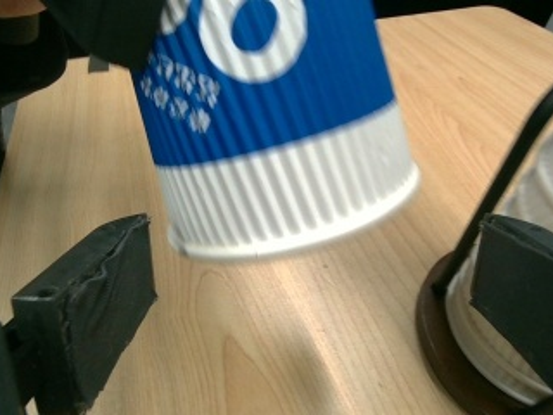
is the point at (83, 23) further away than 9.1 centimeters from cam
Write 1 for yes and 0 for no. 0
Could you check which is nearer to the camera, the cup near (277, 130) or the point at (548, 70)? cup near (277, 130)
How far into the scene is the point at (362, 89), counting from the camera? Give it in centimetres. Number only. 7.5
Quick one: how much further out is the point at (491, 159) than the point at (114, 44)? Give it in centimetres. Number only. 21.5
